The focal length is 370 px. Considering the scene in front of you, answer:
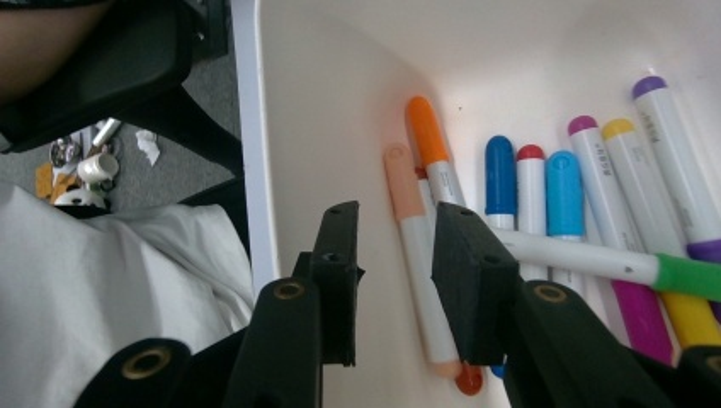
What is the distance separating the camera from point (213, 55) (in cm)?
123.2

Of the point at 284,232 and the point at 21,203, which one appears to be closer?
the point at 284,232

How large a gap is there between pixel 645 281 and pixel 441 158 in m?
0.12

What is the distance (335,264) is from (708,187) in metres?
0.20

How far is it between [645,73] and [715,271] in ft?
0.35

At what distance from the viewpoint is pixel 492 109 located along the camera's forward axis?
0.23 m

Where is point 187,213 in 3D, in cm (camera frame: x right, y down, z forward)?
(-19.6, 1.1, 42.1)

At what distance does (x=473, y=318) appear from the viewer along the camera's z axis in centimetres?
7.6

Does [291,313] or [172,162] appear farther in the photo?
[172,162]

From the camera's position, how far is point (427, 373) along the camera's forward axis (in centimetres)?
20.3

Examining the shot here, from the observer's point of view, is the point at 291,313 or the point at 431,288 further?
the point at 431,288

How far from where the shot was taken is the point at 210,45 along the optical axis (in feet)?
4.08

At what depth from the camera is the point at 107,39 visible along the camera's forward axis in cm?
31.8

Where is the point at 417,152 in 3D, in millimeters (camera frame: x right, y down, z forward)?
(35, -32, 228)

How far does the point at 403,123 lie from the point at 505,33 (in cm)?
7.3

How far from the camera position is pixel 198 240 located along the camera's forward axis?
0.40m

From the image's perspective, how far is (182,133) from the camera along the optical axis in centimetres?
45.2

